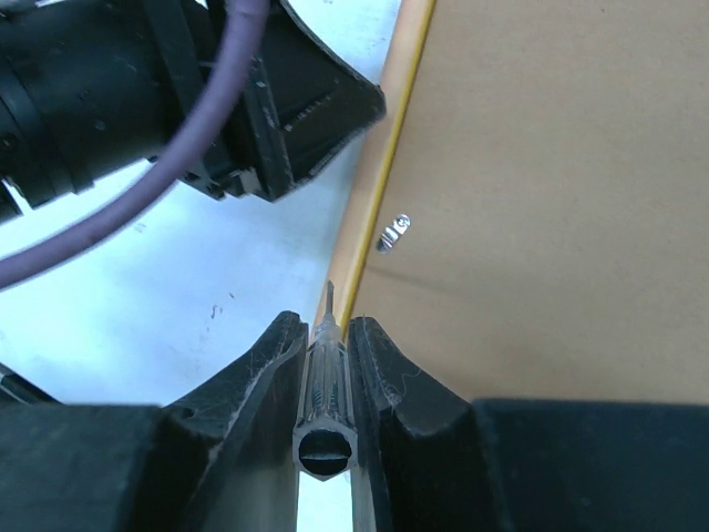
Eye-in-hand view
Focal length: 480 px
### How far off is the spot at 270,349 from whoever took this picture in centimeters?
10.7 cm.

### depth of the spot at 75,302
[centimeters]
34.0 cm.

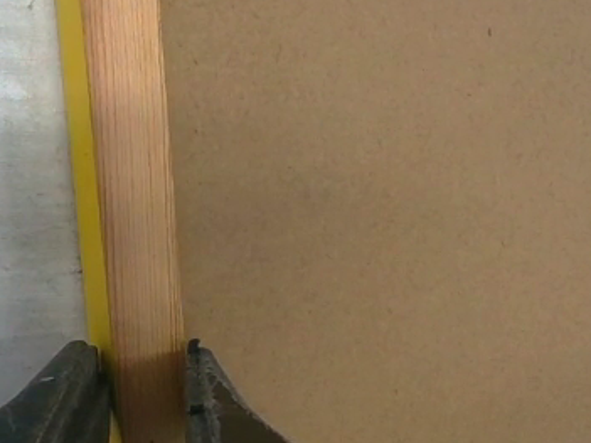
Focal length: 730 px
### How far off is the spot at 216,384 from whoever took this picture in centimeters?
11.3 cm.

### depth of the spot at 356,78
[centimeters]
16.7 cm.

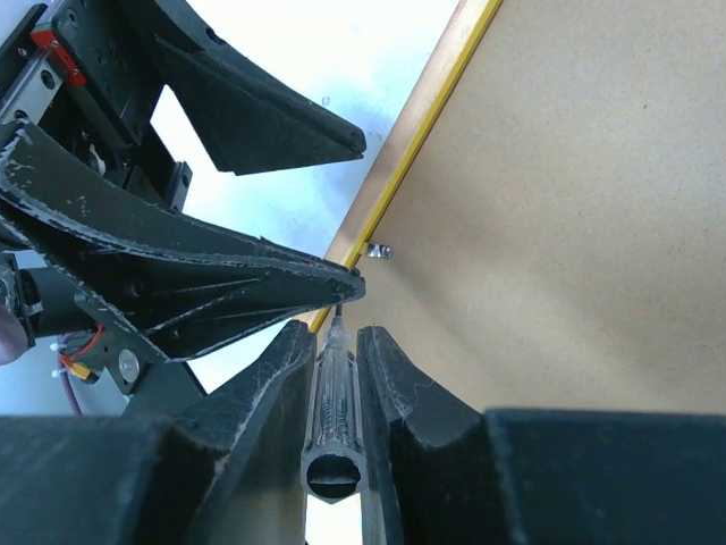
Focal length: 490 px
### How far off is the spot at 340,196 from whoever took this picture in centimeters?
30.5 cm.

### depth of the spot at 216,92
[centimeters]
20.9 cm.

